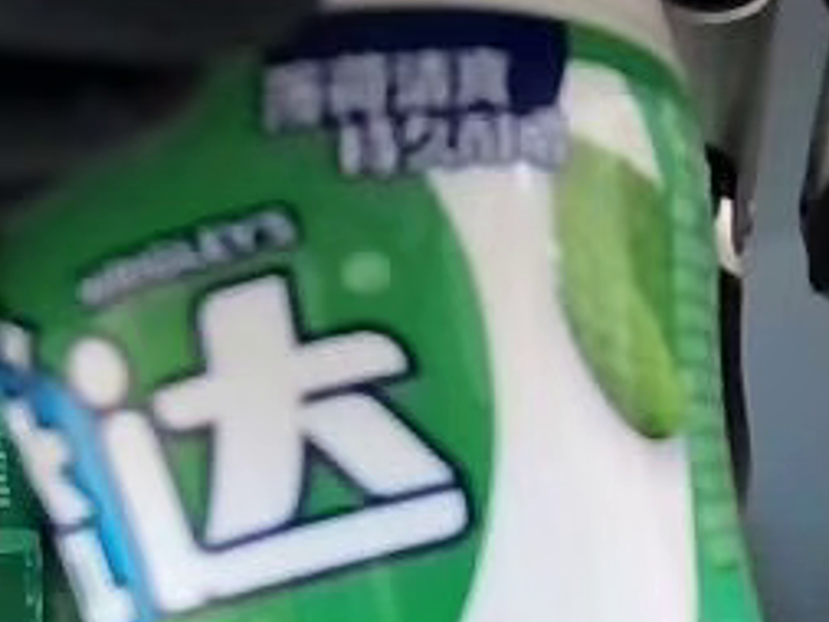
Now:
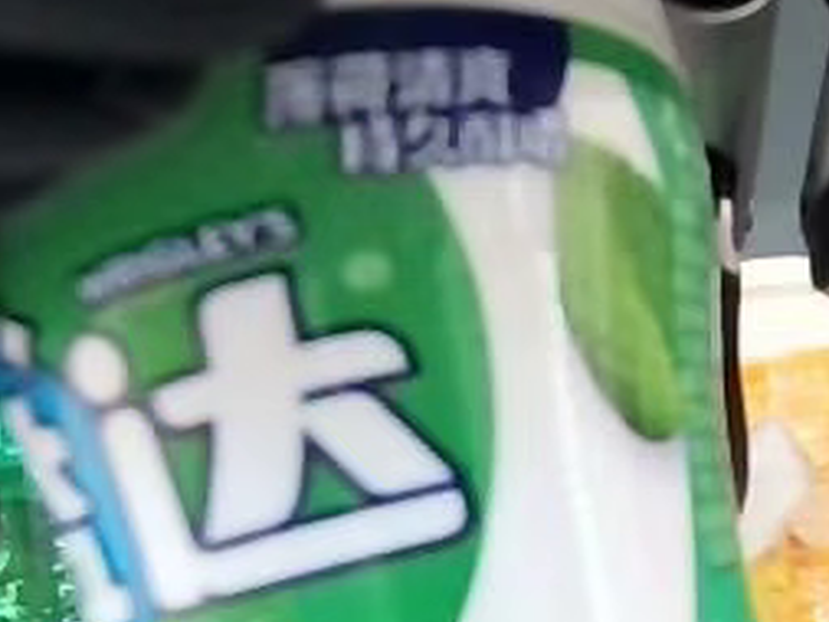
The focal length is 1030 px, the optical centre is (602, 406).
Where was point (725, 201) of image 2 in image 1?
on the gripper
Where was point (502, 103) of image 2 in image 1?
moved
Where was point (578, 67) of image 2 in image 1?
on the gripper
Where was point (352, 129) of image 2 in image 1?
moved
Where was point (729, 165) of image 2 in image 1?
on the gripper
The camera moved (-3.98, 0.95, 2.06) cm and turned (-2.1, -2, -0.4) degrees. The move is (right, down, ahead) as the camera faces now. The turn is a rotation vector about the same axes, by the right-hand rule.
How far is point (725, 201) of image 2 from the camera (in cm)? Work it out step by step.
Same point in image 1: it moves with the camera, so can't triangulate
Depth: about 12.7 cm
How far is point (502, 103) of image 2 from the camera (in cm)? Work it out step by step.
Same point in image 1: it moved, so can't triangulate
Depth: about 6.3 cm
